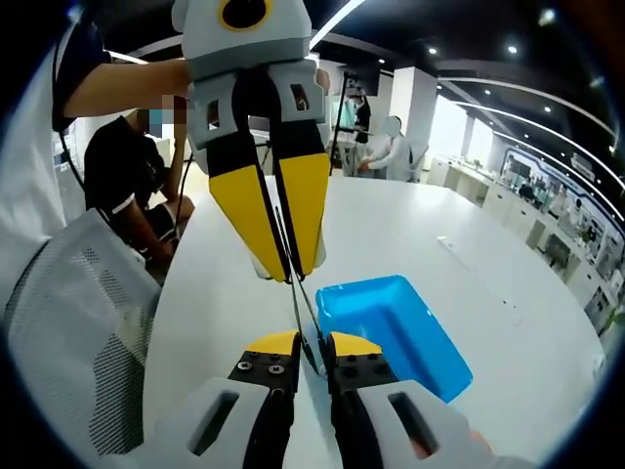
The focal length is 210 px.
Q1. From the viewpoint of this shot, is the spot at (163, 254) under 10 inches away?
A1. no

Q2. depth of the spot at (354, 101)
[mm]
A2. about 1584 millimetres

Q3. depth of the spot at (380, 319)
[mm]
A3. about 247 millimetres

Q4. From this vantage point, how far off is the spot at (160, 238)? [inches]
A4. about 26.0 inches

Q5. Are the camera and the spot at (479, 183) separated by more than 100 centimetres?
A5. yes

